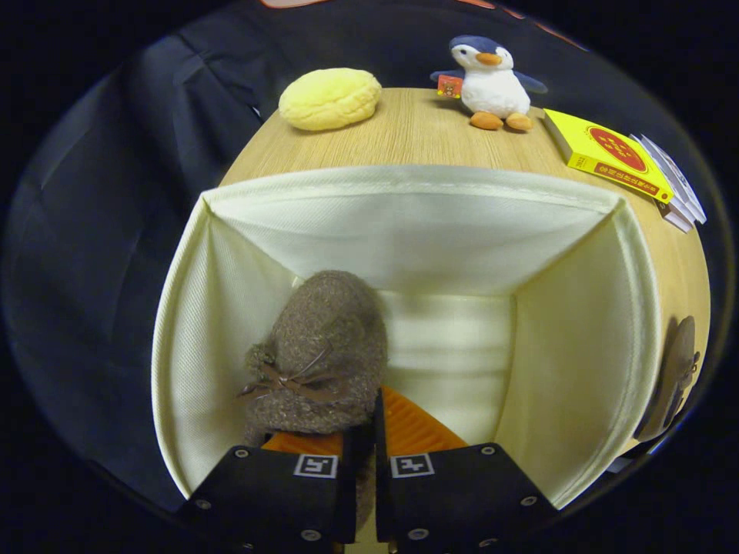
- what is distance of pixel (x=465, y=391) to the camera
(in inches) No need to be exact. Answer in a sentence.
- From the viewpoint of this photo, pixel (x=465, y=391) is 7 in away.
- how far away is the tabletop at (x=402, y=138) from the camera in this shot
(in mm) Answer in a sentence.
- The tabletop at (x=402, y=138) sits 323 mm from the camera.
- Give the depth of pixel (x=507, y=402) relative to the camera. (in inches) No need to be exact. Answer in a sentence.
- The range from the camera to pixel (x=507, y=402) is 7 in.
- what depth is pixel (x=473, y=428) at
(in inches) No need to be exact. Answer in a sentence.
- In camera coordinates, pixel (x=473, y=428) has a depth of 7 in.
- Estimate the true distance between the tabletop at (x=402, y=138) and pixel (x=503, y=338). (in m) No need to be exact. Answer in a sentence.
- The actual distance between the tabletop at (x=402, y=138) and pixel (x=503, y=338) is close to 0.33 m.
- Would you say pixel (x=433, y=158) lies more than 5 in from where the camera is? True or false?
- true
